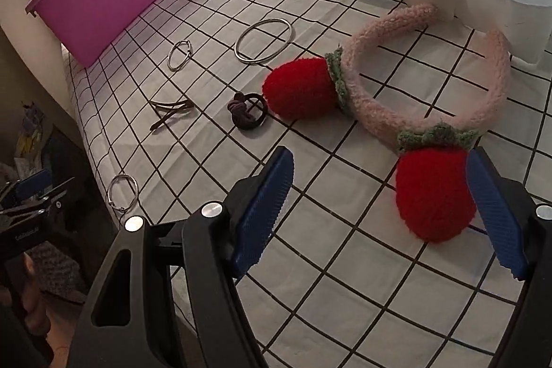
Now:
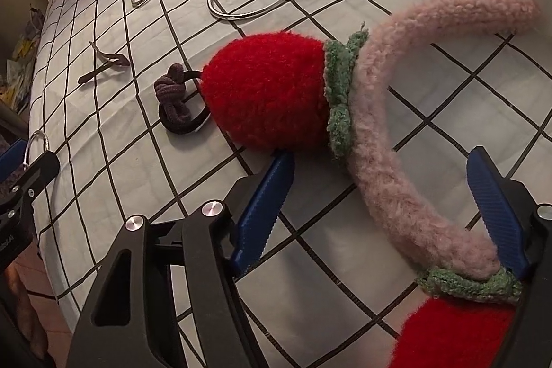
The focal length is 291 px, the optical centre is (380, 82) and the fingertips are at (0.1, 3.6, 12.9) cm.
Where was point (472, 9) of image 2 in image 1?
[394, 21]
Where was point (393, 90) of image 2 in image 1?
[362, 74]
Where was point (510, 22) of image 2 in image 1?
[420, 21]
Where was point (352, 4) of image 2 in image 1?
[329, 35]
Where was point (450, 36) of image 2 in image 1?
[388, 39]
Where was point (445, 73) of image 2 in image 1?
[389, 59]
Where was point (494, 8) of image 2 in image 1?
[407, 16]
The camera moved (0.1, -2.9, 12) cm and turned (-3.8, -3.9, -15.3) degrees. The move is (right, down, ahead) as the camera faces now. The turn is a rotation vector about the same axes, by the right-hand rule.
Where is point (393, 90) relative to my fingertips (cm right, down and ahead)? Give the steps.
Match in image 1: (362, 74)
Lens distortion: small
Corrected for the turn = (362, 74) rotated by (3.8, 3.9, 15.3) degrees = (387, 53)
Shift in y = 53 - 90 = -37 px
Pixels from centre = 53 - 82 = -29 px
Depth = (focal length × move down - pixels from centre × move ahead) / shift = (291 × (-2.9) - (-29) × 12) / (-37) = (-843.9 - (-348)) / (-37) = -495.9 / (-37) = 13.4 cm
Right of the camera = (x - centre x) × depth / focal length = (393 - 380) × 13.4 / 291 = 0.6 cm
Down from the camera = (y - centre y) × depth / focal length = (90 - 82) × 13.4 / 291 = 0.4 cm
Offset = (right, down, depth) - fingertips = (0.6, 0.4, 13.4) - (0.1, 3.6, 12.9) = (0.5, -3.2, 0.5) cm
Between the fingers? no
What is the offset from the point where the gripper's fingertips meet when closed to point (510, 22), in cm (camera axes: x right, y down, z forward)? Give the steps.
Match in image 1: (420, 21)
Lens distortion: too large to triangulate
Depth by eye ≈ 15.4 cm
Right of the camera ≈ 7.5 cm
Down from the camera ≈ -3.5 cm
Offset = (right, down, depth) - fingertips = (7.5, -3.5, 15.4) - (0.1, 3.6, 12.9) = (7.4, -7.1, 2.5) cm
Between the fingers? no
